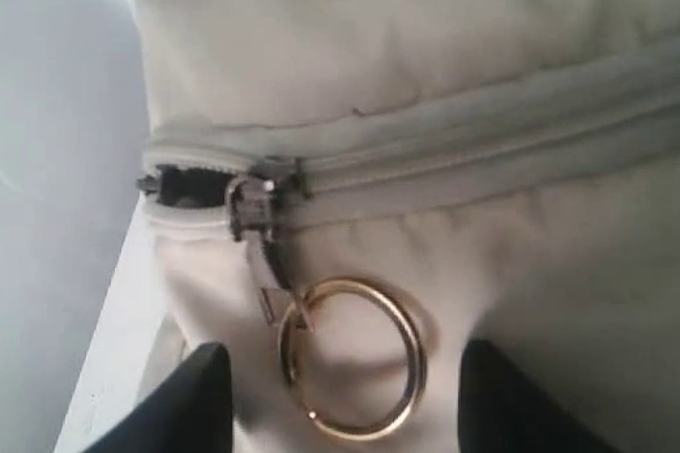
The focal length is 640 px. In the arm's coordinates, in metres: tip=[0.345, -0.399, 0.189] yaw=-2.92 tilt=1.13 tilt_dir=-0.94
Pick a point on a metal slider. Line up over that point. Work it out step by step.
Metal slider: pixel (248, 200)
Where the gripper would land: (356, 394)
Offset right in the picture ~ 0.001 m
Offset up in the picture ~ 0.027 m
Picture right, in the arm's axes = (cos(yaw), sin(yaw)) = (cos(-2.92), sin(-2.92)) = (-0.976, -0.220)
Picture up, in the arm's axes = (-sin(yaw), cos(yaw)) = (0.220, -0.976)
Move = offset right * picture right + offset up * picture up = 0.001 * (-0.976, -0.220) + 0.027 * (0.220, -0.976) = (0.005, -0.027) m
Goal = tip + move = (0.345, -0.399) + (0.005, -0.027) = (0.350, -0.426) m
Distance to move = sqrt(0.005**2 + (-0.027)**2) = 0.027 m
Lined up before moving (within 0.02 m)? 0.027 >= 0.02, so no
